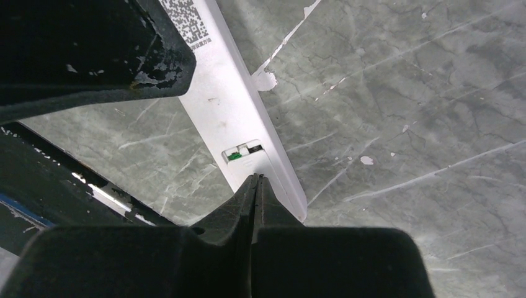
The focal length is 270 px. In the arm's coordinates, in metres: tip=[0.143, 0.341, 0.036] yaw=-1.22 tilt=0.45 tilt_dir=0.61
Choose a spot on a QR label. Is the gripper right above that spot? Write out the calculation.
QR label: pixel (192, 31)
Spot straight below the gripper: (264, 159)
Gap right in the image ≈ -0.028 m
Gap up in the image ≈ 0.077 m
Image right, in the arm's axes = (cos(yaw), sin(yaw)) = (cos(-1.22), sin(-1.22)) = (0.344, -0.939)
Image up, in the arm's axes = (-sin(yaw), cos(yaw)) = (0.939, 0.344)
Move = gap right * image right + gap up * image up = -0.028 * (0.344, -0.939) + 0.077 * (0.939, 0.344) = (0.063, 0.053) m
Target = tip + move = (0.143, 0.341) + (0.063, 0.053) = (0.206, 0.394) m
Length of the move = sqrt(0.063^2 + 0.053^2) = 0.082 m
Lined up (within 0.02 m)? 0.082 >= 0.02, so no
